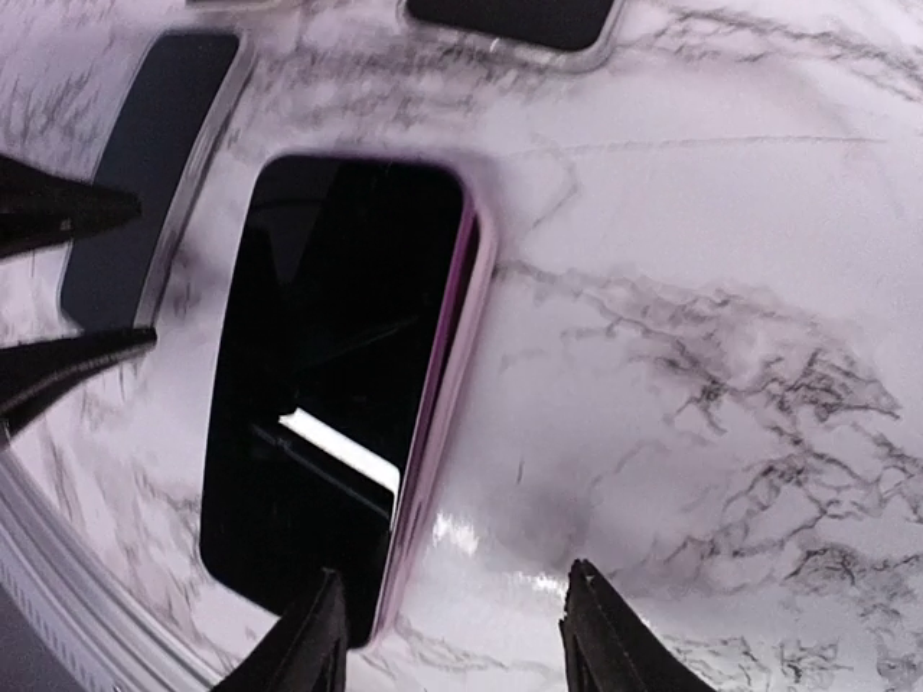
Prompt: For a straight-on approach to the smartphone at (367, 253), what lateral and vertical repositioning does the gripper need first (mm)?
Response: left: 23 and up: 51

Prompt: the depth at the smartphone at (367, 253) (mm)? Just the number.
Response: 132

